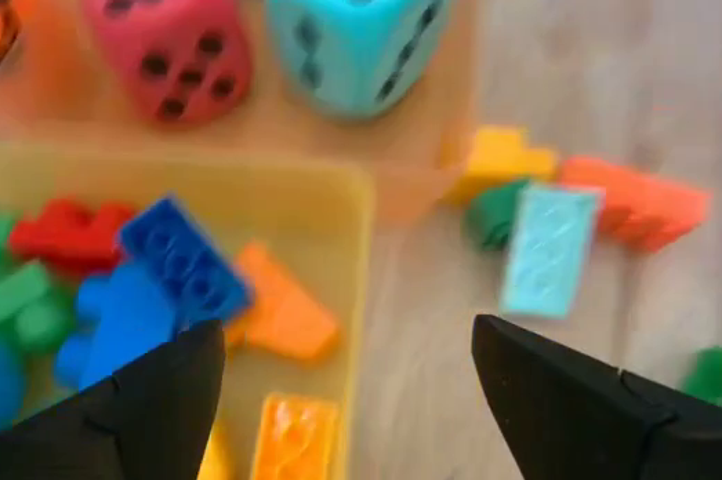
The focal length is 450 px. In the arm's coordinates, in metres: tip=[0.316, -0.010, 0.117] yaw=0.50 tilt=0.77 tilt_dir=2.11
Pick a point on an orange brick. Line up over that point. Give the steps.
Orange brick: pixel (298, 444)
Going straight down, the gripper lands at: (334, 394)
Gap right in the picture ≈ -0.017 m
Gap up in the picture ≈ -0.024 m
Picture right, in the arm's axes = (cos(yaw), sin(yaw)) = (cos(0.50), sin(0.50)) = (0.878, 0.479)
Picture up, in the arm's axes = (-sin(yaw), cos(yaw)) = (-0.479, 0.878)
Move = gap right × picture right + gap up × picture up = -0.017 × (0.878, 0.479) + (-0.024) × (-0.479, 0.878) = (-0.003, -0.029) m
Target = tip + move = (0.316, -0.010) + (-0.003, -0.029) = (0.313, -0.039) m
Length of the move = √((-0.003)² + (-0.029)²) = 0.029 m
Lined up before moving (within 0.02 m)? 0.029 ≥ 0.02, so no
